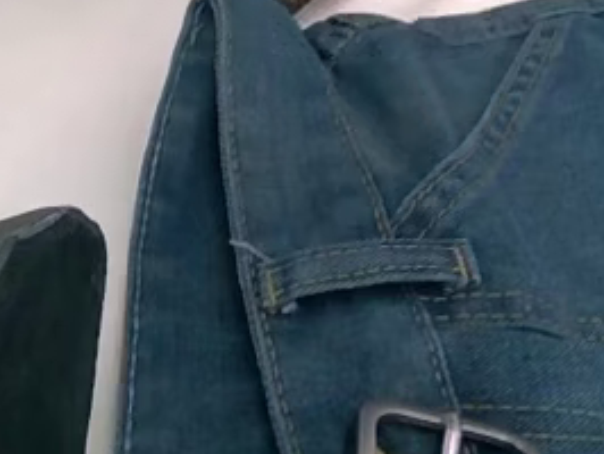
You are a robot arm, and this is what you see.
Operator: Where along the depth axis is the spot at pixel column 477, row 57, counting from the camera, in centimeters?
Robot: Roughly 28.7 cm from the viewpoint.
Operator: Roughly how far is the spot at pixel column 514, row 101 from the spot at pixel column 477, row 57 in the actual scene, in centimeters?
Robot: That's roughly 2.4 cm.
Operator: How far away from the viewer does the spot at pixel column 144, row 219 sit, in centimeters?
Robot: Somewhere near 22.1 cm.
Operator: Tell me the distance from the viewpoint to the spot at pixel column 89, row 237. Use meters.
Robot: Somewhere near 0.096 m.
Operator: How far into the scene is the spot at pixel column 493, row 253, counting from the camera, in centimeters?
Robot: Its depth is about 22.7 cm.
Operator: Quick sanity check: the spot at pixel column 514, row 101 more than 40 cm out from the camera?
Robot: No
